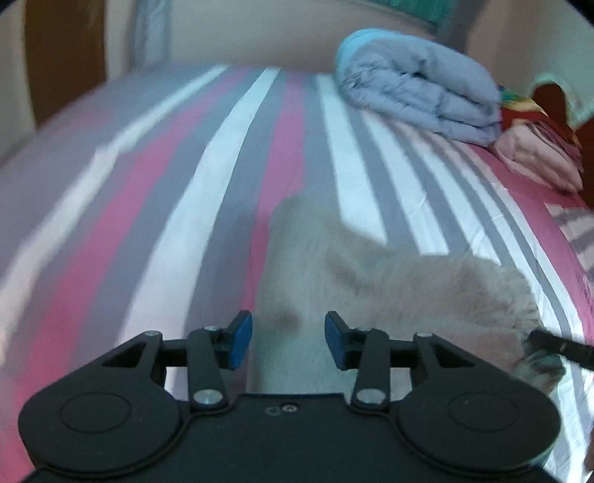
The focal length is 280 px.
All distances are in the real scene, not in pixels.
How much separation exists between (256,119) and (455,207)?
39.7cm

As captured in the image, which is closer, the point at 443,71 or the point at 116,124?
the point at 116,124

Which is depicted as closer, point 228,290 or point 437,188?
point 228,290

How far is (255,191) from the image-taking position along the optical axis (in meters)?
0.332

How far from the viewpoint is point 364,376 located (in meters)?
0.069

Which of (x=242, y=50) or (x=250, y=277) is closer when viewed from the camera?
(x=250, y=277)

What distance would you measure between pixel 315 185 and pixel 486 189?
1.370ft

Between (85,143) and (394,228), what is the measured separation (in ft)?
1.760

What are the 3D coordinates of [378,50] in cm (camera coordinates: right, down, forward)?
(24.0, -54.5, 55.9)

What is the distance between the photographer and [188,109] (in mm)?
509

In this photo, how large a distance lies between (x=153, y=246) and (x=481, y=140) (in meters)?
0.942

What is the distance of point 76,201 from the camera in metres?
0.282

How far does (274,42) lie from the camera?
1136 mm

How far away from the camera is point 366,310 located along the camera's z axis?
0.211 meters

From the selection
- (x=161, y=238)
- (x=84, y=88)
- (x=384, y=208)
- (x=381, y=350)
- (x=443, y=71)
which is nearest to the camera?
(x=381, y=350)

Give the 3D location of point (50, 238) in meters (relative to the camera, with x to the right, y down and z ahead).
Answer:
(-0.280, -0.021, 0.237)

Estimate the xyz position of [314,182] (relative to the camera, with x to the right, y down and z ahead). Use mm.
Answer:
(35, -98, 361)

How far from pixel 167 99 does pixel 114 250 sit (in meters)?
0.499

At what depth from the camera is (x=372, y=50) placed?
0.563 m

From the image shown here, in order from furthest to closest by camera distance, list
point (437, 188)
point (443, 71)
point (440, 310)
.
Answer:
point (443, 71) → point (437, 188) → point (440, 310)

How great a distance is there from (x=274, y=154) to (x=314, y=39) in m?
1.234

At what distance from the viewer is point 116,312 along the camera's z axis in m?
0.203

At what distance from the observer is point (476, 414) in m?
0.046
